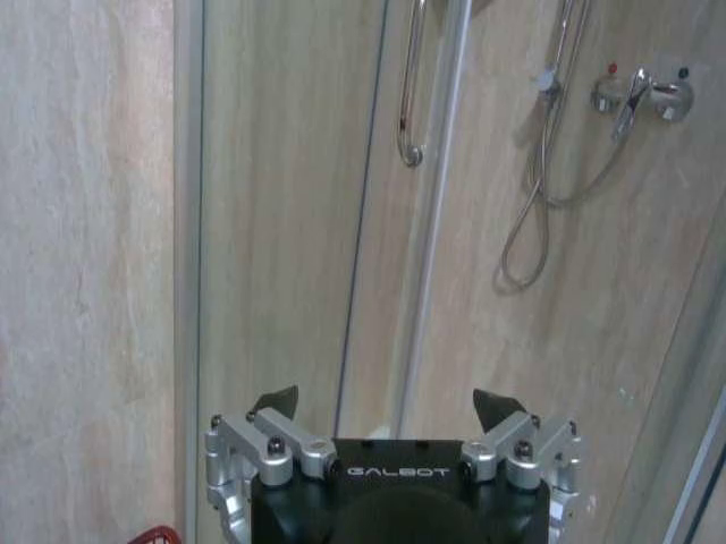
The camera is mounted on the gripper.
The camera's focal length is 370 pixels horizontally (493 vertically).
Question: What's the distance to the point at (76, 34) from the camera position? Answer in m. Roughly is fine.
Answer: 0.50 metres.

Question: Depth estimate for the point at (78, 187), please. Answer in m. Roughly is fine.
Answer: It's roughly 0.54 metres from the lens.

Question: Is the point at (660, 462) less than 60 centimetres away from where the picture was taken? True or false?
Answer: False.

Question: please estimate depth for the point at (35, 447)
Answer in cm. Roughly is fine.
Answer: That's 58 centimetres.

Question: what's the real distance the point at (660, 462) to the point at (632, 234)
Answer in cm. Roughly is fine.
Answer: About 45 centimetres apart.

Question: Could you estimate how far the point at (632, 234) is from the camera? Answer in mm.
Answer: 957 millimetres or so.

